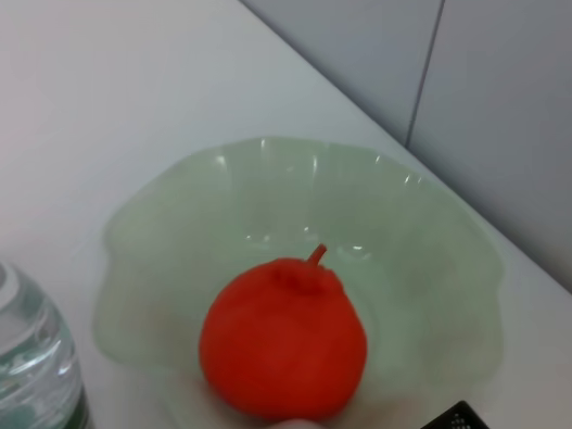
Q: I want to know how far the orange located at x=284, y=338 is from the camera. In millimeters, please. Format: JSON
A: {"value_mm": 307}
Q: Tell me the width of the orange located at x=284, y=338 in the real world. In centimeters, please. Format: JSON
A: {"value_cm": 7.8}
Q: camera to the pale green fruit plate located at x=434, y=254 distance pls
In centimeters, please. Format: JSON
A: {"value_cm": 39.3}
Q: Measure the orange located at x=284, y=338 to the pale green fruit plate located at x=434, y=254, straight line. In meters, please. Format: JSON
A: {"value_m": 0.123}
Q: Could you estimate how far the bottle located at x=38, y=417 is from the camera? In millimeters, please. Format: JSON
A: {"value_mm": 226}
